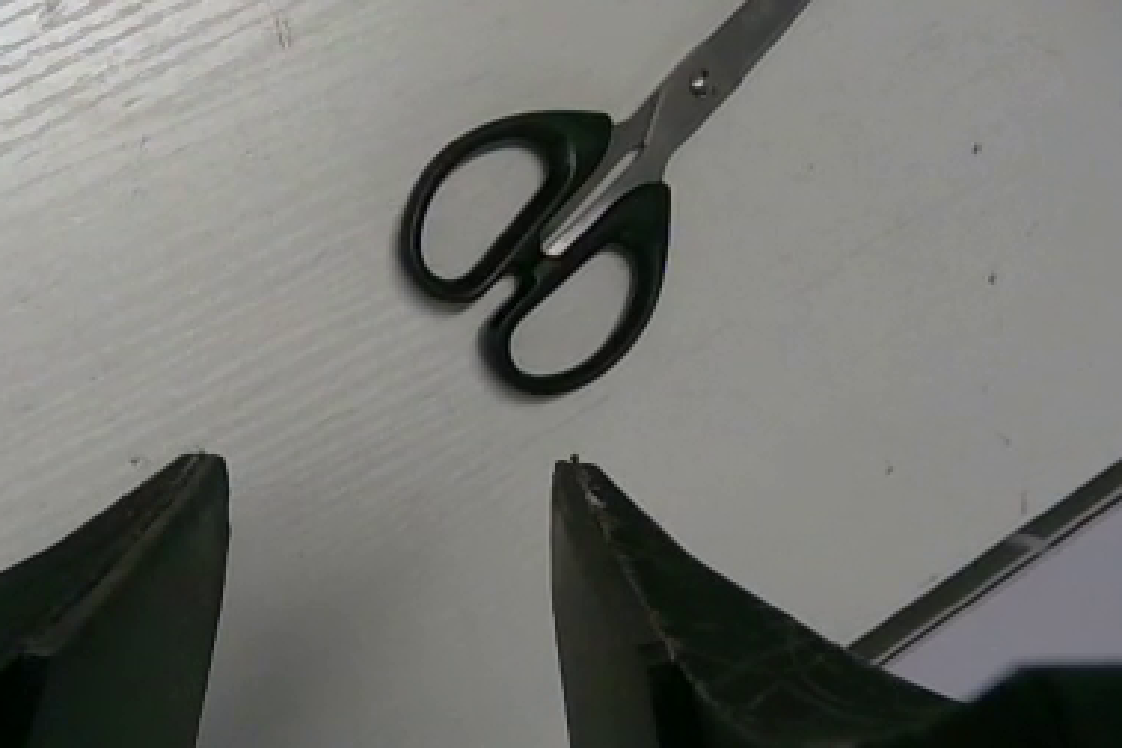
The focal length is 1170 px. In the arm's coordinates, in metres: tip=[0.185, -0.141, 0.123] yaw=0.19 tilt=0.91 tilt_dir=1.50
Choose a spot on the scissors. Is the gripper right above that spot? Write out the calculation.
Scissors: at (604, 197)
Where the gripper would land: (243, 420)
Gap right in the image ≈ 0.084 m
Gap up in the image ≈ 0.052 m
Image right, in the arm's axes = (cos(yaw), sin(yaw)) = (cos(0.19), sin(0.19)) = (0.982, 0.189)
Image up, in the arm's axes = (-sin(yaw), cos(yaw)) = (-0.189, 0.982)
Move = gap right * image right + gap up * image up = 0.084 * (0.982, 0.189) + 0.052 * (-0.189, 0.982) = (0.073, 0.067) m
New position = tip + move = (0.185, -0.141) + (0.073, 0.067) = (0.258, -0.074) m
Distance to move = sqrt(0.073^2 + 0.067^2) = 0.099 m
Lined up (within 0.02 m)? 0.099 >= 0.02, so no
